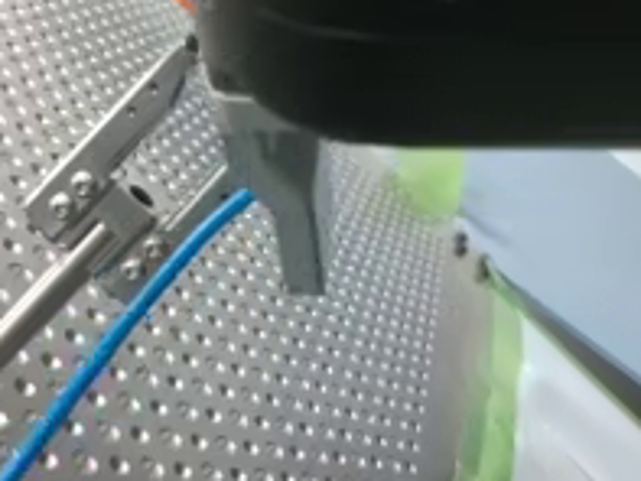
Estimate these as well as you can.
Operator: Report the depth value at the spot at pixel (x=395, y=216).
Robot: 76.6 cm
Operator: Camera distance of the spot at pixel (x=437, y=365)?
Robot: 60.5 cm
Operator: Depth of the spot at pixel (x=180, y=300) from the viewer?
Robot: 44.8 cm
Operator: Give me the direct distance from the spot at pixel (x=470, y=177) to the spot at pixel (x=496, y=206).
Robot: 4.1 cm
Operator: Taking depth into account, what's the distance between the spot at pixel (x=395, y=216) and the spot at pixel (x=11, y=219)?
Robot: 40.3 cm
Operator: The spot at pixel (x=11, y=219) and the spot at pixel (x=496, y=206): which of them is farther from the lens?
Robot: the spot at pixel (x=496, y=206)
